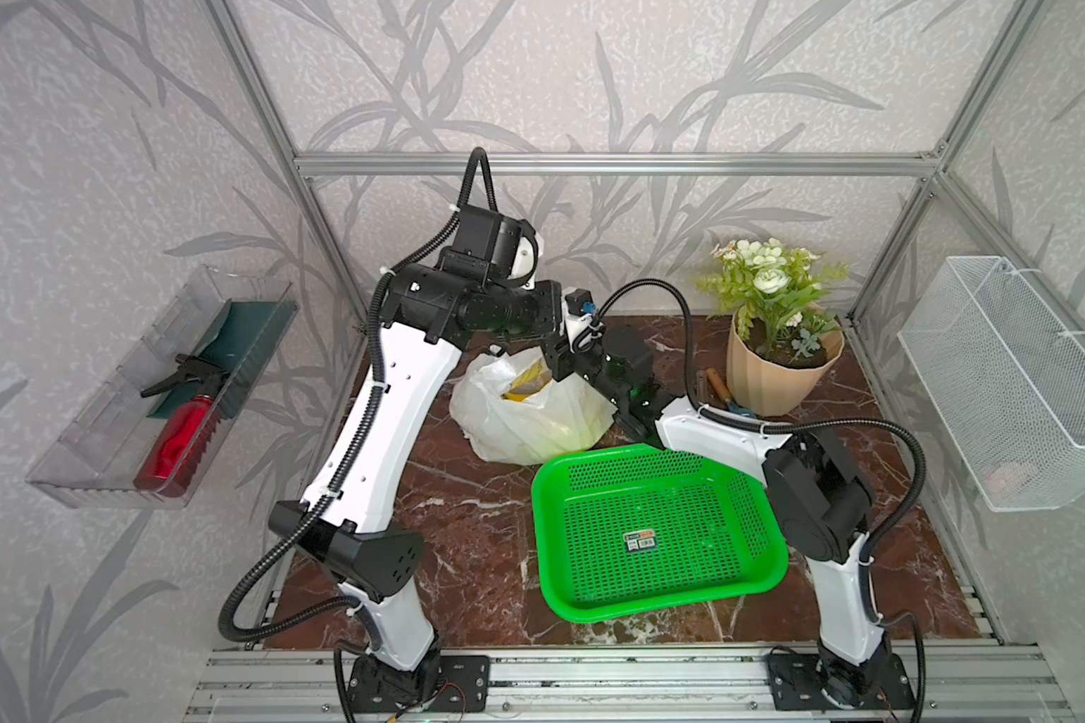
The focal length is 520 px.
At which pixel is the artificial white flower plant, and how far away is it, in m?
(772, 288), 0.857 m
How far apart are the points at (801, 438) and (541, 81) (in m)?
0.704
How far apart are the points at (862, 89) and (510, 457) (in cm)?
87.5
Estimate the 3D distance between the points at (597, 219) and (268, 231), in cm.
61.1
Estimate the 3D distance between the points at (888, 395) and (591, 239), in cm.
73.7
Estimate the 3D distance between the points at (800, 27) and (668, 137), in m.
0.258
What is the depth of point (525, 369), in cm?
88.6
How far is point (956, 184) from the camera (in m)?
0.939
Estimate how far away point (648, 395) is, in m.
0.728
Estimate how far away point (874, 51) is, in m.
0.837
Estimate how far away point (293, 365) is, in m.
1.000
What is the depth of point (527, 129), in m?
0.929
